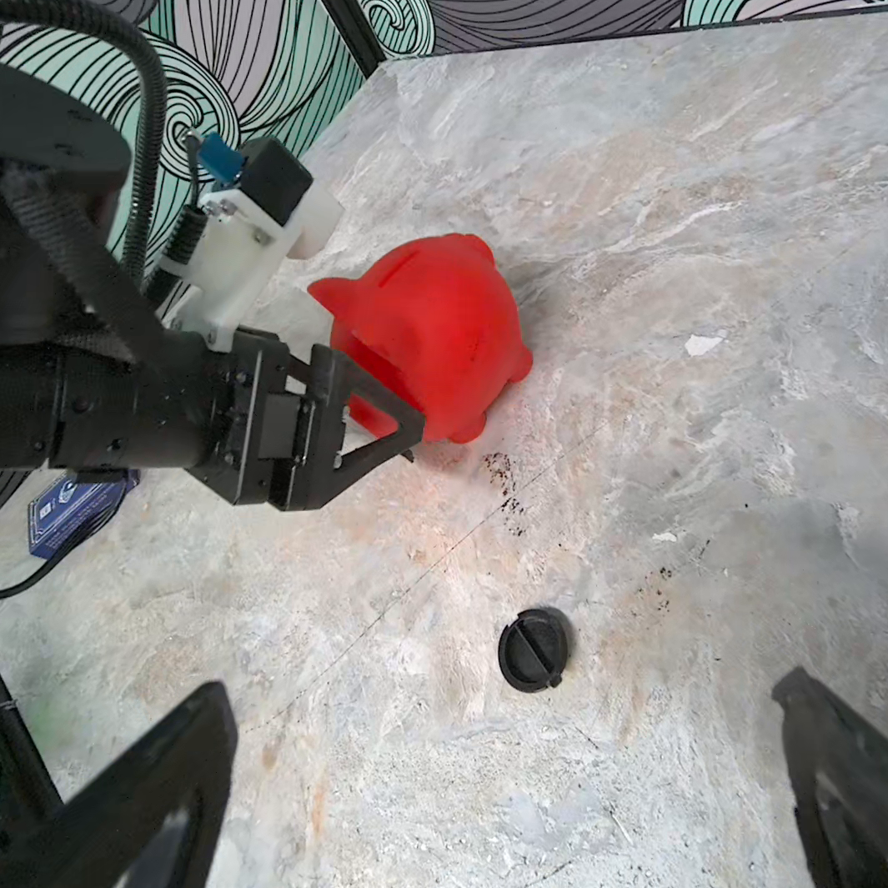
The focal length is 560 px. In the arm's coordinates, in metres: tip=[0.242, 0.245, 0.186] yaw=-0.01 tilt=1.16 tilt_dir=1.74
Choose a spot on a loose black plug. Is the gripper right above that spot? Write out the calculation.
Loose black plug: at (536, 649)
Going straight down, the gripper lands at: (658, 801)
Offset right in the picture ≈ -0.049 m
Offset up in the picture ≈ 0.058 m
Picture right, in the arm's axes = (cos(yaw), sin(yaw)) = (cos(-0.01), sin(-0.01)) = (1.000, -0.010)
Picture up, in the arm's axes = (-sin(yaw), cos(yaw)) = (0.010, 1.000)
Move = offset right × picture right + offset up × picture up = -0.049 × (1.000, -0.010) + 0.058 × (0.010, 1.000) = (-0.048, 0.058) m
Goal = tip + move = (0.242, 0.245) + (-0.048, 0.058) = (0.194, 0.303) m
Distance to move = √((-0.048)² + 0.058²) = 0.075 m
Lined up (within 0.02 m)? 0.075 ≥ 0.02, so no
